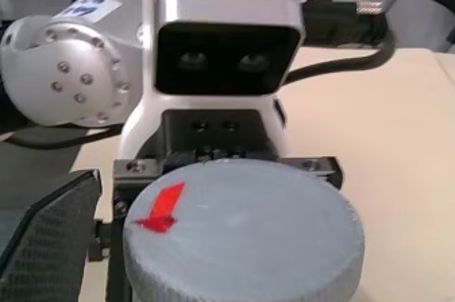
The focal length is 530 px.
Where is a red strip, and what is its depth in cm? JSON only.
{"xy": [159, 221], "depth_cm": 9.9}
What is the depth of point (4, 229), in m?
0.07
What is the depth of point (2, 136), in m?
0.29
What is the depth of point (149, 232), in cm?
9.6
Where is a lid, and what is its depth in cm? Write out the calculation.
Location: (246, 248)
Opposite edges: (126, 250), (363, 250)
Span in the image = 363 - 126 = 237 px
Real span ≈ 4.2 cm
Depth = focal length · real span / span in the image = 530 · 4.2 / 237 = 9.4 cm
